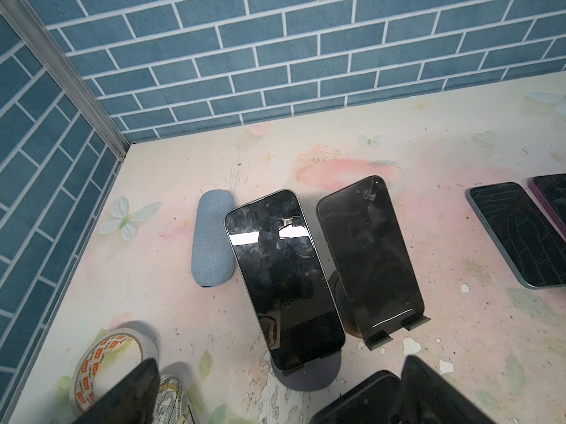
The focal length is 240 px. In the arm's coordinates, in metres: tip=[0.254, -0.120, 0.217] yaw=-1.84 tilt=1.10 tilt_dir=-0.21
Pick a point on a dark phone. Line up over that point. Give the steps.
Dark phone: pixel (357, 216)
Where the gripper would land: (297, 399)
Offset right in the image ≈ 0.068 m
Offset up in the image ≈ 0.130 m
Image right, in the arm's axes = (cos(yaw), sin(yaw)) = (cos(-1.84), sin(-1.84)) = (-0.266, -0.964)
Image up, in the arm's axes = (-sin(yaw), cos(yaw)) = (0.964, -0.266)
Move = offset right * image right + offset up * image up = 0.068 * (-0.266, -0.964) + 0.130 * (0.964, -0.266) = (0.107, -0.100) m
Goal = tip + move = (0.254, -0.120) + (0.107, -0.100) = (0.361, -0.220) m
Distance to move = sqrt(0.107^2 + (-0.100)^2) = 0.146 m
Already lined up (within 0.02 m)? 0.146 >= 0.02, so no
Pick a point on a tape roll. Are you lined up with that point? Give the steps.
Tape roll: pixel (81, 399)
Where the gripper would land: (297, 399)
Offset right in the image ≈ -0.249 m
Offset up in the image ≈ 0.003 m
Image right, in the arm's axes = (cos(yaw), sin(yaw)) = (cos(-1.84), sin(-1.84)) = (-0.266, -0.964)
Image up, in the arm's axes = (-sin(yaw), cos(yaw)) = (0.964, -0.266)
Move = offset right * image right + offset up * image up = -0.249 * (-0.266, -0.964) + 0.003 * (0.964, -0.266) = (0.069, 0.239) m
Goal = tip + move = (0.254, -0.120) + (0.069, 0.239) = (0.323, 0.119) m
Distance to move = sqrt(0.069^2 + 0.239^2) = 0.249 m
Lined up (within 0.02 m)? 0.249 >= 0.02, so no
